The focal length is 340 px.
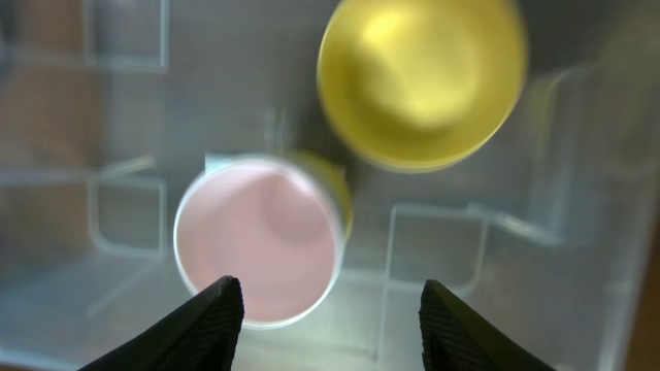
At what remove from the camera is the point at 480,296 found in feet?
0.92

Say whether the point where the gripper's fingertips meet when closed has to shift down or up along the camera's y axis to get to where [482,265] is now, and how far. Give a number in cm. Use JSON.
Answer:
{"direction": "down", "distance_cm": 3.3}

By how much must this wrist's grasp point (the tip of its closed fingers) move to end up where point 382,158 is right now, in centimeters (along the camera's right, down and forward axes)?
(3.5, -5.1, 11.9)

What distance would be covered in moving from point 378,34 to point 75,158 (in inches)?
11.67

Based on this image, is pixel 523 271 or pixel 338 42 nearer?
pixel 338 42

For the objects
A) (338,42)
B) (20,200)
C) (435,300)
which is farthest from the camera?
(20,200)

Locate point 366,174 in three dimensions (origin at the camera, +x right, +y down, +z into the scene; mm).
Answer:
(33, -8, 278)

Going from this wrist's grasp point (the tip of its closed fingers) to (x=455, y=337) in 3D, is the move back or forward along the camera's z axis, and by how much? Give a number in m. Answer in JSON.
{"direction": "back", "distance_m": 0.017}

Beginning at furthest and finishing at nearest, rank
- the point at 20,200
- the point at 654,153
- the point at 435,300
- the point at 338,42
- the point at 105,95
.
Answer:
the point at 20,200, the point at 105,95, the point at 654,153, the point at 338,42, the point at 435,300

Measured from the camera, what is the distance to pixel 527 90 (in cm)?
25.4

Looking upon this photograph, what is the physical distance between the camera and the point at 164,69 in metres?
0.29

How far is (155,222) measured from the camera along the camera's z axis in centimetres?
31.0

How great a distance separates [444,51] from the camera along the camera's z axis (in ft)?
0.75

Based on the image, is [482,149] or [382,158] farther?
[482,149]

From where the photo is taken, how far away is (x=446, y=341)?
0.271 feet

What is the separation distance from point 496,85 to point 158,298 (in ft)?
1.11

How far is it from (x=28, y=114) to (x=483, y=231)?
425mm

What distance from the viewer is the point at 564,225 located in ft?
0.86

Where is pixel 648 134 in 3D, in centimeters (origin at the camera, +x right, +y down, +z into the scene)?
(23.9, -3.7, 24.7)

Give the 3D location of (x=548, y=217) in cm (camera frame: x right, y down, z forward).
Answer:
(17.6, 2.7, 26.4)

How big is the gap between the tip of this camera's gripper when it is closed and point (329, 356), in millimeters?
243

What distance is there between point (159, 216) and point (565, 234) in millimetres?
348

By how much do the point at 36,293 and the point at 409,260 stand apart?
375 millimetres

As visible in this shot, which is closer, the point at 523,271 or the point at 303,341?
the point at 523,271

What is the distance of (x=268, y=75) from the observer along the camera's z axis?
27.6 centimetres

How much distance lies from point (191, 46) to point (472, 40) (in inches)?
8.71

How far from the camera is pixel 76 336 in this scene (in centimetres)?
34.0
